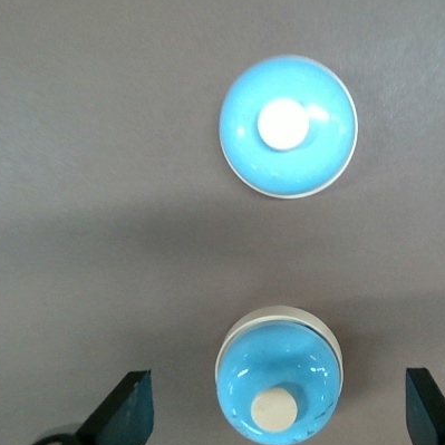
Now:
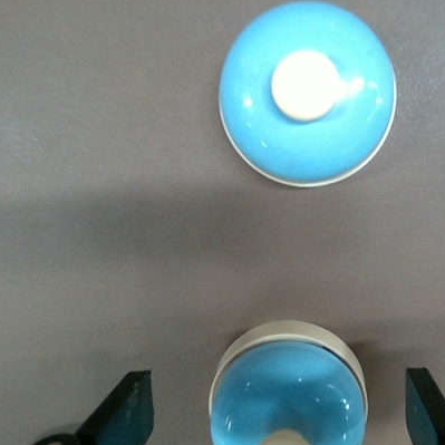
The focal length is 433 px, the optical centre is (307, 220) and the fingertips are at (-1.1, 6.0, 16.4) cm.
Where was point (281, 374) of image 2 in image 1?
[272, 347]
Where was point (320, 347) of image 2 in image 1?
[304, 326]
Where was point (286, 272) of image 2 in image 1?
[276, 266]
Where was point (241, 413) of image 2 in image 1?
[240, 378]
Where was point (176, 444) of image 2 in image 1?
[189, 410]
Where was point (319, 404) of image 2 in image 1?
[303, 370]
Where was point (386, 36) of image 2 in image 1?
[350, 77]
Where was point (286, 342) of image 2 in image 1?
[276, 322]
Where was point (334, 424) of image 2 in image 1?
[314, 387]
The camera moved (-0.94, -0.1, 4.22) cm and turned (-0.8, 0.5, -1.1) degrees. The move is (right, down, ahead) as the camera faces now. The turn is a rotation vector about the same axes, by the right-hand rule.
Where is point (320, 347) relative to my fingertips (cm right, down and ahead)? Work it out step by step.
Match in image 1: (304, 326)
Lens distortion: small
Corrected for the turn = (304, 326) rotated by (0.8, -0.5, 1.1) degrees = (298, 320)
Shift in y = 320 - 347 = -27 px
Pixels from centre = 320 - 220 = 100 px
Depth = (focal length * move down - pixels from centre * move ahead) / shift = (433 * (-0.1) - 100 * 4.22) / (-27) = (-43.3 - 422) / (-27) = -465.3 / (-27) = 17.2 cm
Right of the camera = (x - centre x) * depth / focal length = (320 - 307) * 17.2 / 433 = 0.5 cm
Down from the camera = (y - centre y) * depth / focal length = (347 - 220) * 17.2 / 433 = 5.0 cm
Offset = (right, down, depth) - fingertips = (0.5, 5.0, 17.2) - (-1.1, 6.0, 16.4) = (1.6, -1.0, 0.8) cm
Is that point where the fingertips would close? maybe
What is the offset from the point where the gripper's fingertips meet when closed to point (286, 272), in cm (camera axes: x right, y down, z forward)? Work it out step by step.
Match in image 1: (276, 266)
Lens distortion: small, but the shift is too small to rely on once the turn is undone
Depth by eye ~ 17.6 cm
Right of the camera = (x - centre x) * depth / focal length = (286 - 307) * 17.6 / 433 = -0.9 cm
Down from the camera = (y - centre y) * depth / focal length = (272 - 220) * 17.6 / 433 = 2.1 cm
Offset = (right, down, depth) - fingertips = (-0.9, 2.1, 17.6) - (-1.1, 6.0, 16.4) = (0.2, -3.9, 1.2) cm
Is that point where the fingertips would close? no
